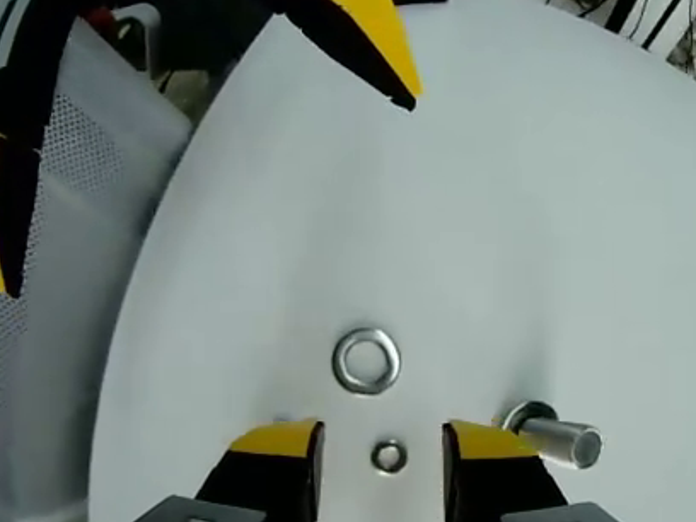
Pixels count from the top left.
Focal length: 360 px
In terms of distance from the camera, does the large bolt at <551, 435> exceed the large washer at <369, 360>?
nope
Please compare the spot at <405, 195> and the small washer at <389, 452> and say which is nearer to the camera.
the small washer at <389, 452>
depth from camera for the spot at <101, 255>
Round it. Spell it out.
twenty-one centimetres
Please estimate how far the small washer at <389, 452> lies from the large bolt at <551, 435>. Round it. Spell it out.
eight centimetres
